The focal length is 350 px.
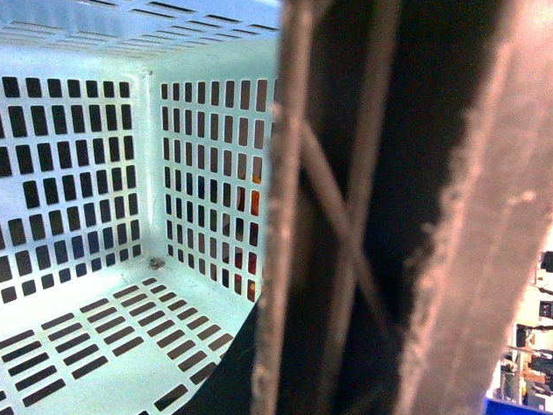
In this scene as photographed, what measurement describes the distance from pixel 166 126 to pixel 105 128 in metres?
0.050

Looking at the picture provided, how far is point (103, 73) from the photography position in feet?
0.913

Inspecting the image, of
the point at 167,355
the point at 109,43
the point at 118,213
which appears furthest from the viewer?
the point at 118,213

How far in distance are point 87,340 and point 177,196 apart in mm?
142

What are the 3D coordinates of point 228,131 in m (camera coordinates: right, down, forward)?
(-0.037, -0.059, 0.270)

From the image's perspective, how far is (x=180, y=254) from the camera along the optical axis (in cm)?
35.0

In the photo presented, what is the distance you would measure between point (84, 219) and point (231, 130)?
157mm

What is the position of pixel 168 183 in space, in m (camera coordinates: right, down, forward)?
(-0.102, -0.022, 0.333)

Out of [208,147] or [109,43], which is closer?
[109,43]

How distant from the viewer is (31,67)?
24.0 cm

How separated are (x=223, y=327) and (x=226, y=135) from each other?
0.159 m

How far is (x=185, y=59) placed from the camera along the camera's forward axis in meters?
0.274

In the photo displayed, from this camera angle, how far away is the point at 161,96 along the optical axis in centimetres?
30.3

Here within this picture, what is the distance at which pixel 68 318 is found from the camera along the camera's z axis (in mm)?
302

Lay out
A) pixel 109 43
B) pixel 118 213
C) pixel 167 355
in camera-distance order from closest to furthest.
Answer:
pixel 109 43 < pixel 167 355 < pixel 118 213

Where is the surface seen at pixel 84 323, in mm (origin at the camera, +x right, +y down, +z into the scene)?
(-165, 100, 297)

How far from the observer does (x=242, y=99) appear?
25.3cm

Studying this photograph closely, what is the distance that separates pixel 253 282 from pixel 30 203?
0.187m

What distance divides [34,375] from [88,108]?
0.204m

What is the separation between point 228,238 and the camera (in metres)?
0.300

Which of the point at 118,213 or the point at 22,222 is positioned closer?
the point at 22,222

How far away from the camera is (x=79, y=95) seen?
27.0cm
